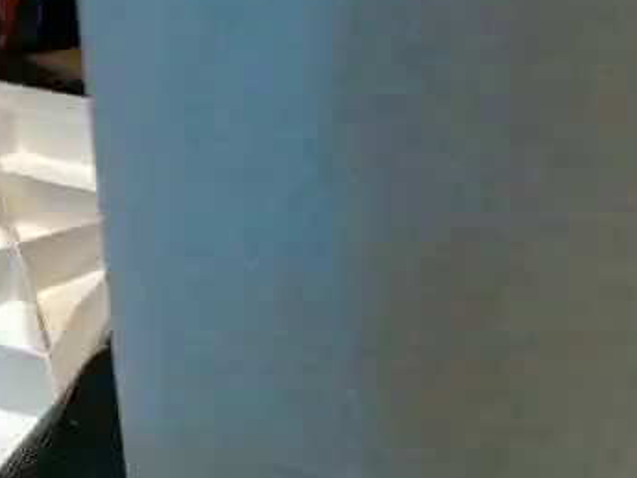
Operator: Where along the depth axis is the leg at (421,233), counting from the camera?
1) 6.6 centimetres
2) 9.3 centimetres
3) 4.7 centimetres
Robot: 3) 4.7 centimetres
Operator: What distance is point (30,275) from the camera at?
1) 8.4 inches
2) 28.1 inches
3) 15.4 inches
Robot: 3) 15.4 inches
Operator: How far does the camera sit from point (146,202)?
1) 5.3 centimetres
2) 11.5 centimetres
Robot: 1) 5.3 centimetres
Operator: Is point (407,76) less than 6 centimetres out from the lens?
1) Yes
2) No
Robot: 1) Yes
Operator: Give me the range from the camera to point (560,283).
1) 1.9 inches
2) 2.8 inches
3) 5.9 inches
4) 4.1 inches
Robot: 1) 1.9 inches
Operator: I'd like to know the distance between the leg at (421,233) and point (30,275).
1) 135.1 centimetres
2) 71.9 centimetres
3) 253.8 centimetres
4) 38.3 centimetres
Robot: 4) 38.3 centimetres
